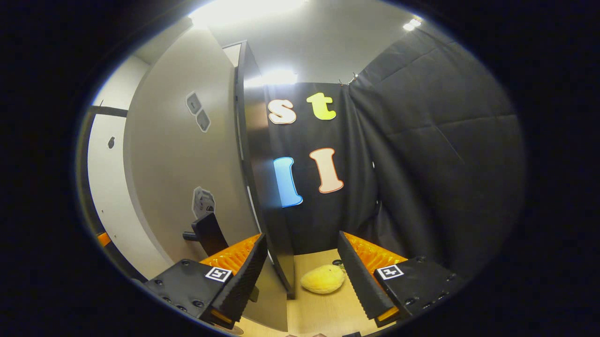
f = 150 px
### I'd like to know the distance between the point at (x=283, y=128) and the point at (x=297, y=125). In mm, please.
107 millimeters

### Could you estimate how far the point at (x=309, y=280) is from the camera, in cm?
43.9 centimeters

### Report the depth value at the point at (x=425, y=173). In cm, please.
52.6 centimeters

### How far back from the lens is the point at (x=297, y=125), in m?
0.954 meters

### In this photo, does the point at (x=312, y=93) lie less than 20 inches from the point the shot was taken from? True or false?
false

